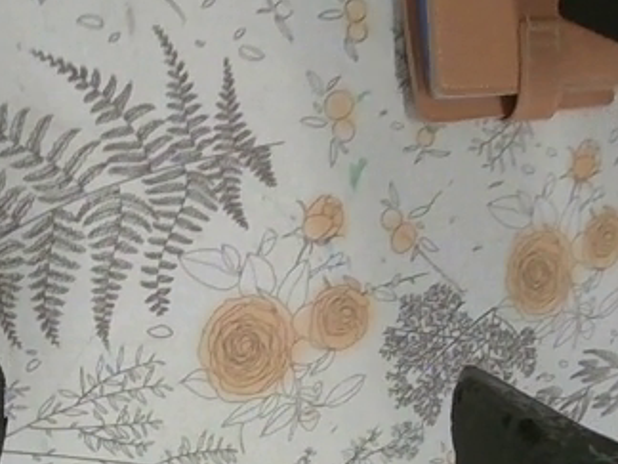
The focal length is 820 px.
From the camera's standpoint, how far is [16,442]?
10.49 inches

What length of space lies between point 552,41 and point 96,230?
196mm

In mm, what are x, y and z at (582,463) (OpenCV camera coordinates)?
(32, 27, 97)

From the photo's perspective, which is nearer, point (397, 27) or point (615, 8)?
point (615, 8)

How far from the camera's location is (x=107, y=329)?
280 mm

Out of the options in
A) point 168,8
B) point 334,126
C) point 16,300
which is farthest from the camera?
point 334,126

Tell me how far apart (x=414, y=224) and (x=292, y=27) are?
94 millimetres

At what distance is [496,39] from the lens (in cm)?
32.9

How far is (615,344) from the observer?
16.06 inches

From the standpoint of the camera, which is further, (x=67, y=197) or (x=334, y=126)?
(x=334, y=126)

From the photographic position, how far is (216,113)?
0.969 feet

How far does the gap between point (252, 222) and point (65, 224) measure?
70mm

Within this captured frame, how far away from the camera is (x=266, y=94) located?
305 millimetres

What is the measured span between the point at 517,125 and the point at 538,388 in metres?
0.120

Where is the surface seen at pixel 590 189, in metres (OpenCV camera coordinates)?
(0.128, -0.019, 0.391)

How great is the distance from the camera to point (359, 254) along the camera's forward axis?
330 millimetres

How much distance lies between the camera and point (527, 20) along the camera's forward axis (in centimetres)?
33.4

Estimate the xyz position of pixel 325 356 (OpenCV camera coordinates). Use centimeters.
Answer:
(0.6, 4.9, 32.6)

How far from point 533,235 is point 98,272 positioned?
0.649 ft

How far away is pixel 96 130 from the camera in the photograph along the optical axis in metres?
0.274

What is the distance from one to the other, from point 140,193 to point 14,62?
0.060 meters

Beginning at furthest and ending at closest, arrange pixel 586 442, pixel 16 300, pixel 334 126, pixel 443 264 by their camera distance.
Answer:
1. pixel 443 264
2. pixel 334 126
3. pixel 16 300
4. pixel 586 442

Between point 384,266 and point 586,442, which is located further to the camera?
point 384,266
